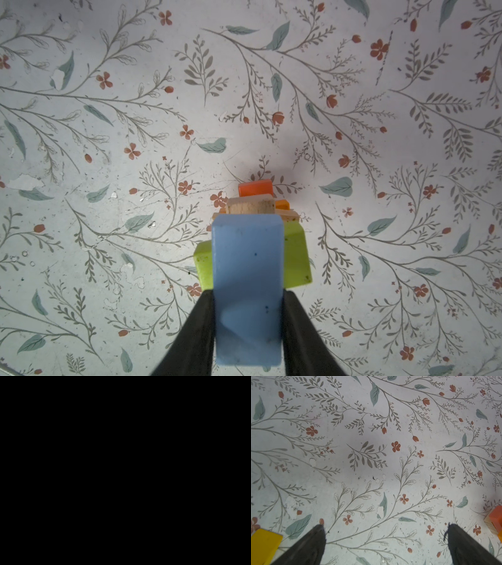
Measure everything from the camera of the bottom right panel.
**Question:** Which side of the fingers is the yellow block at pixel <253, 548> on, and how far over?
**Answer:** Left 5.7 in.

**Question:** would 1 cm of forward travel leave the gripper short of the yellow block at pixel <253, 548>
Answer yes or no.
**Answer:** Yes.

